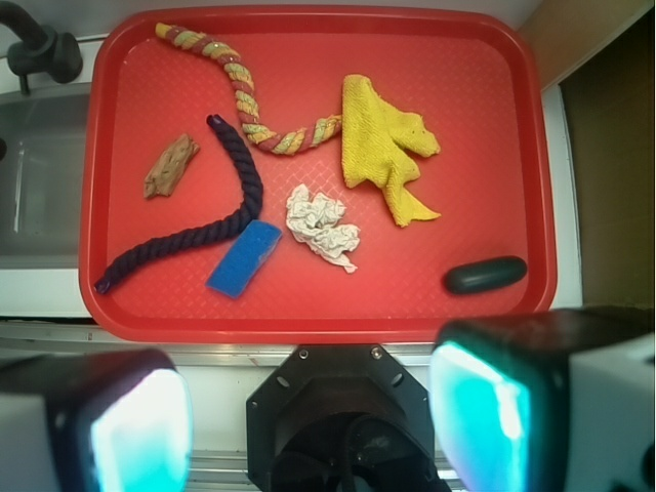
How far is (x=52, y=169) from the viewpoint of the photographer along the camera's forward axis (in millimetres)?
295

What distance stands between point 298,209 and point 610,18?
0.285 metres

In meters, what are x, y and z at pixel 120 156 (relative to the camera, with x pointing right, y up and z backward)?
(-0.170, 0.084, -0.293)

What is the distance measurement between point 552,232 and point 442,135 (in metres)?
0.132

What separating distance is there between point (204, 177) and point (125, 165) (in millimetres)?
72

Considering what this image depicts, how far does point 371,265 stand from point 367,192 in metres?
0.065

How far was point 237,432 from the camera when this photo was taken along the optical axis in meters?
0.281

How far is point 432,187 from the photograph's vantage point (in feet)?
0.991

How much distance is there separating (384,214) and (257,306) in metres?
0.137

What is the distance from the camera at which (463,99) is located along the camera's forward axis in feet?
1.017

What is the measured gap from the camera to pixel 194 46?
0.293 m

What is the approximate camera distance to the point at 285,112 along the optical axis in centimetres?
30.1

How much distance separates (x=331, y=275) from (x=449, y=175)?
140mm

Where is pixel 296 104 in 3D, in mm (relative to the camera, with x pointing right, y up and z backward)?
(-13, 132, -302)

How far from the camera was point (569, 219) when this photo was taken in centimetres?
31.1

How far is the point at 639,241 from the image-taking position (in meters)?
0.255

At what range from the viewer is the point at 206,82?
0.300m

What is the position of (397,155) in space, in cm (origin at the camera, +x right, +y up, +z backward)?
(6.8, 7.6, -26.8)
